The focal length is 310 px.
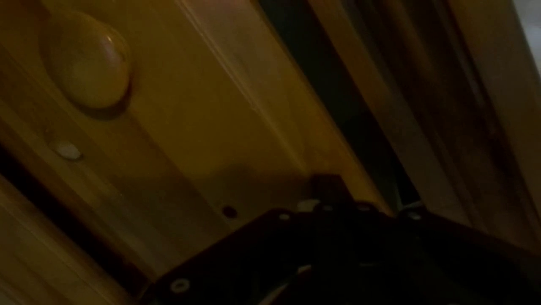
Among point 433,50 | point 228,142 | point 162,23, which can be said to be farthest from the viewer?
point 433,50

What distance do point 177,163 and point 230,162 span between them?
0.031m

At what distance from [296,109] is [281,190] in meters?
0.047

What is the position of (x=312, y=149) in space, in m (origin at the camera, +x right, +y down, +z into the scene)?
(0.021, -0.002, 0.157)

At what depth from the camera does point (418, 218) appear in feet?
0.388

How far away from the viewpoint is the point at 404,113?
10.65 inches

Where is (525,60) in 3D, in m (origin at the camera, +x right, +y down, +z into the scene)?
(0.157, -0.058, 0.193)

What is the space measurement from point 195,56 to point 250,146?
0.051 meters

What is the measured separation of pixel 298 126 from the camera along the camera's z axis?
0.500 feet

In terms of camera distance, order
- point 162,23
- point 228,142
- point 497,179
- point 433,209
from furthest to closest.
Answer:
point 433,209, point 497,179, point 228,142, point 162,23

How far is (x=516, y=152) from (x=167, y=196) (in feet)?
0.793

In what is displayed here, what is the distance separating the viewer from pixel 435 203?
0.307 m

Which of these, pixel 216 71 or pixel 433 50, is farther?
pixel 433 50

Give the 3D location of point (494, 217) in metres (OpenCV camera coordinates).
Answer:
(0.197, 0.056, 0.275)

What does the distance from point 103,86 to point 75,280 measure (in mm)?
428

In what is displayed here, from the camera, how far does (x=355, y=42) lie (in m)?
0.254

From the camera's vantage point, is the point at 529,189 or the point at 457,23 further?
the point at 529,189

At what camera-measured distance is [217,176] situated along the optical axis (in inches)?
6.80

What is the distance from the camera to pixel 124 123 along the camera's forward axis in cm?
16.7

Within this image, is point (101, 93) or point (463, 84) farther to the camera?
point (463, 84)

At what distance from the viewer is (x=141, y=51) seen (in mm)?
144

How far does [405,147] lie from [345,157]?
0.511ft

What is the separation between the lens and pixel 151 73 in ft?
0.487
